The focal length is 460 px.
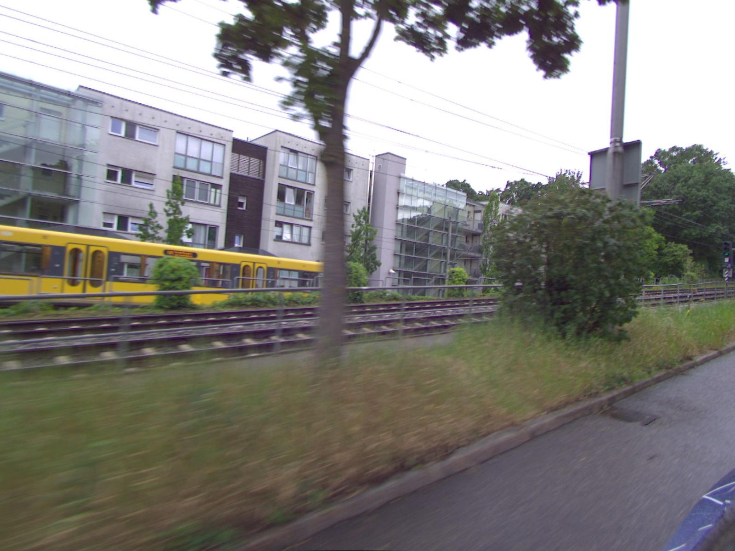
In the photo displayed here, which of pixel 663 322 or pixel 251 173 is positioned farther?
pixel 251 173

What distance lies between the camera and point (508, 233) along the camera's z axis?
7.96m

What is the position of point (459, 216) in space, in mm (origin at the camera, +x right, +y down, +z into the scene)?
(9397, -5896, 47082)

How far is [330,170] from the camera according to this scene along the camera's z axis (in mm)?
3904

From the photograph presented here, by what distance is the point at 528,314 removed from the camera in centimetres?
682

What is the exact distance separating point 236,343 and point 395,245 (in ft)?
107

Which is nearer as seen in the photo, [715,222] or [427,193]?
[427,193]

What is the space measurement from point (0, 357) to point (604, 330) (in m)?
9.11

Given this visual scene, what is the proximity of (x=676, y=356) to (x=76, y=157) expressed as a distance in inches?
1118

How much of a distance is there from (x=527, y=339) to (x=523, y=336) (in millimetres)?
296

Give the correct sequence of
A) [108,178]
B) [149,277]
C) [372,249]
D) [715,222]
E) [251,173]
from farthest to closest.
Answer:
[715,222] > [251,173] > [372,249] > [108,178] > [149,277]

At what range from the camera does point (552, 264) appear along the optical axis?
7.21 metres

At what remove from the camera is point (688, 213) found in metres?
60.8

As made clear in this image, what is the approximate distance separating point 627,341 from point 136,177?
1095 inches

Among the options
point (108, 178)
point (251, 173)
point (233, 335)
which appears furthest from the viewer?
point (251, 173)

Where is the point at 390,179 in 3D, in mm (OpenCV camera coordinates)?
(2011, -8143, 40314)

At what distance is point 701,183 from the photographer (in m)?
60.7

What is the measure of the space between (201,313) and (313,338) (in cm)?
504

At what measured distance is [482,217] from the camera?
53977 mm

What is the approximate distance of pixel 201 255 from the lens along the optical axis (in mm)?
20422

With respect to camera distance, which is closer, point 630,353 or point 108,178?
point 630,353

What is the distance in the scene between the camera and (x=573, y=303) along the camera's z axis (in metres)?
6.63

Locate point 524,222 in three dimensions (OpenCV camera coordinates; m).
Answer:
(2.27, -0.75, 6.68)
